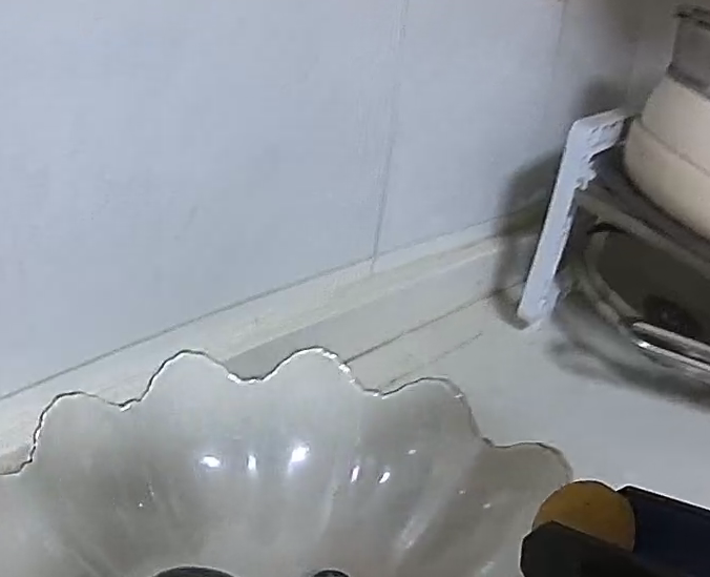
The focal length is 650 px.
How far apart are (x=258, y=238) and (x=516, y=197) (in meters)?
0.26

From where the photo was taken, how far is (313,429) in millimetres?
300

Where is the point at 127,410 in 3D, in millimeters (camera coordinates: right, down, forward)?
(-101, 53, 270)

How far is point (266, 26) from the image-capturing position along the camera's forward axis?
0.28 meters

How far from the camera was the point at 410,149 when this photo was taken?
0.39 m

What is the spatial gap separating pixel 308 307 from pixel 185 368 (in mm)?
113

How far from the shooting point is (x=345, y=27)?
313 millimetres

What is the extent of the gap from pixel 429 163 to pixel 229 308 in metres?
0.16

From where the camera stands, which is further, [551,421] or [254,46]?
[551,421]

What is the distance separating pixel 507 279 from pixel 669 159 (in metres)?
0.19

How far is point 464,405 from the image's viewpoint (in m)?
0.30

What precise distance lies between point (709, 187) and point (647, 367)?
177 mm

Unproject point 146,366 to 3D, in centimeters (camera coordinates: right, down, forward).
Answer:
(-10.6, 3.9, 31.7)

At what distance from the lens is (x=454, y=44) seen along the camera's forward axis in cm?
37.9

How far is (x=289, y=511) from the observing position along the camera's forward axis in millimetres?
289

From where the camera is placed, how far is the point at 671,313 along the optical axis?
0.51m

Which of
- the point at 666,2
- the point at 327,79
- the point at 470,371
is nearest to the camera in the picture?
the point at 327,79

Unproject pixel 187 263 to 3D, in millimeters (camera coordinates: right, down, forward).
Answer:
(-81, -13, 310)

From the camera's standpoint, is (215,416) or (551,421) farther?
(551,421)

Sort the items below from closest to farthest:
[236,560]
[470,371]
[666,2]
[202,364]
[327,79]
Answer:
1. [236,560]
2. [202,364]
3. [327,79]
4. [470,371]
5. [666,2]

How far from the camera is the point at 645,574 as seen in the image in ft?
0.37

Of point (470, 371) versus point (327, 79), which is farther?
point (470, 371)

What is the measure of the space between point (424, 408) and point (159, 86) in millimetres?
186
